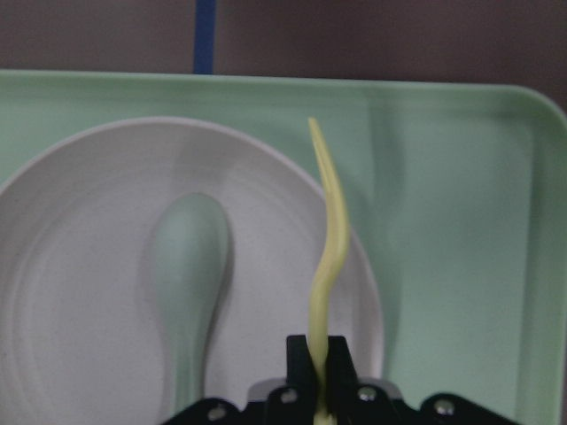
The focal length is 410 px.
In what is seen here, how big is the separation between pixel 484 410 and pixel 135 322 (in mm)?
160

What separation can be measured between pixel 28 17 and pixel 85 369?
0.19 metres

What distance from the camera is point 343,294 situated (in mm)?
187

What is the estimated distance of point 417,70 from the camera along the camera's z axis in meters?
0.21

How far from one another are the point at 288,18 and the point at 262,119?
0.05 meters

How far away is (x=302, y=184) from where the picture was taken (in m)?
0.18

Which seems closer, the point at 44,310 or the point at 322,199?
the point at 322,199

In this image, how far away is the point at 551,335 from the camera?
0.642ft

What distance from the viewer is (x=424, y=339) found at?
201mm

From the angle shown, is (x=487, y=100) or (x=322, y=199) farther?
(x=487, y=100)

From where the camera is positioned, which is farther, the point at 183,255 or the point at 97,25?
the point at 97,25

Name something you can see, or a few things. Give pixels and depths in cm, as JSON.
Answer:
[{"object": "fork", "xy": [328, 257], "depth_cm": 15.4}, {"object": "plate", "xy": [81, 293], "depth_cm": 20.5}]

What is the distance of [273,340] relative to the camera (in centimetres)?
20.1

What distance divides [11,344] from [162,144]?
0.410ft

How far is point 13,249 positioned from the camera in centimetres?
19.7

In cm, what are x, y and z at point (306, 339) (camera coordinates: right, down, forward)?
(0.8, 4.7, 15.3)

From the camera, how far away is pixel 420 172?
8.00 inches

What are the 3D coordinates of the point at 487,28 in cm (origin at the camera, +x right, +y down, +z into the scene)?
(10.2, -9.3, 20.5)
